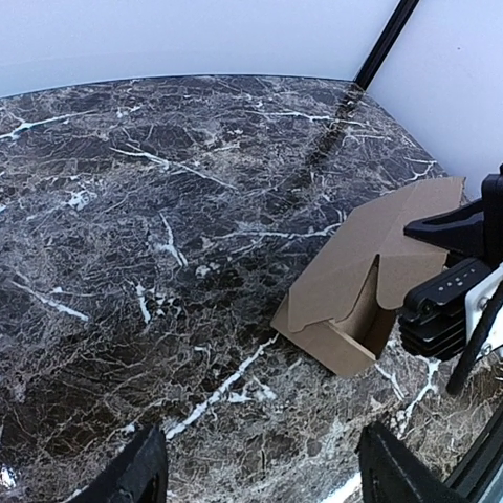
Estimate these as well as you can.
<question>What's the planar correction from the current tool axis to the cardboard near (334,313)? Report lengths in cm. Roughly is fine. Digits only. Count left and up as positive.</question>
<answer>[-5, -6]</answer>
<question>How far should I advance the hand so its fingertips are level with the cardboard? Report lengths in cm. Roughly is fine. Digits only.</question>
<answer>16</answer>
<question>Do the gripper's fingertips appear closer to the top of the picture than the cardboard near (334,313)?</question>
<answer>no</answer>
